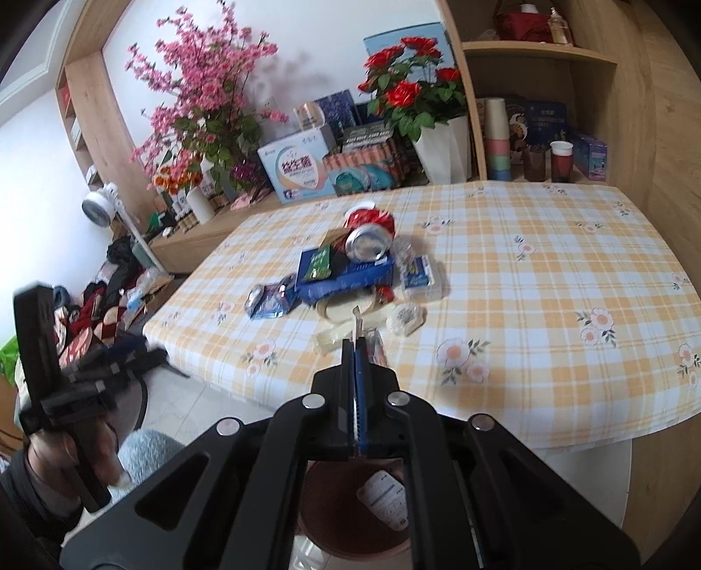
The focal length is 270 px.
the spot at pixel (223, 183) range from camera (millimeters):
1278
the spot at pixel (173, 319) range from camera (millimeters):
547
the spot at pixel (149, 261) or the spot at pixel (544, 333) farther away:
spot at pixel (149, 261)
